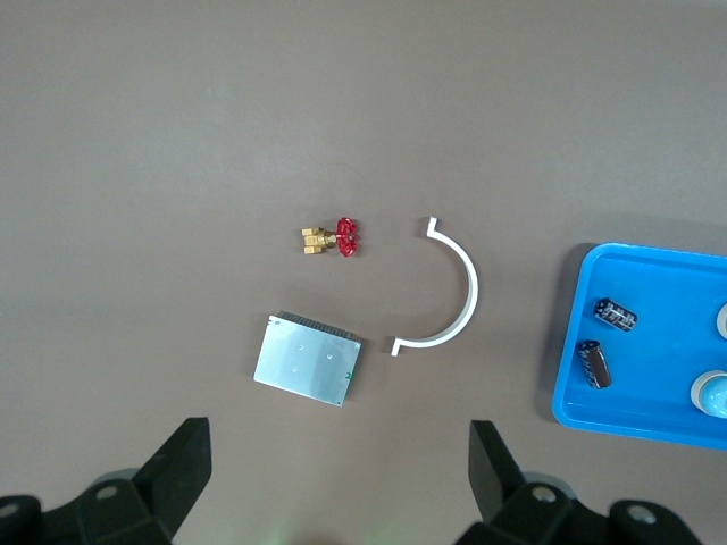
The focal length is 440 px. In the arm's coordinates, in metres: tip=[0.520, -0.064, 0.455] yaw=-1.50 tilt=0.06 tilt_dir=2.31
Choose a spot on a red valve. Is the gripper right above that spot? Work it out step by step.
Red valve: at (347, 237)
Spot straight below the gripper: (374, 280)
Gap right in the image ≈ -0.034 m
Gap up in the image ≈ 0.063 m
Image right, in the arm's axes = (cos(yaw), sin(yaw)) = (cos(-1.50), sin(-1.50)) = (0.071, -0.997)
Image up, in the arm's axes = (-sin(yaw), cos(yaw)) = (0.997, 0.071)
Move = gap right · image right + gap up · image up = -0.034 · (0.071, -0.997) + 0.063 · (0.997, 0.071) = (0.060, 0.038) m
Target = tip + move = (0.520, -0.064) + (0.060, 0.038) = (0.580, -0.026) m
Distance to move = √(0.060² + 0.038²) = 0.071 m
Lined up (within 0.02 m)? 0.071 ≥ 0.02, so no
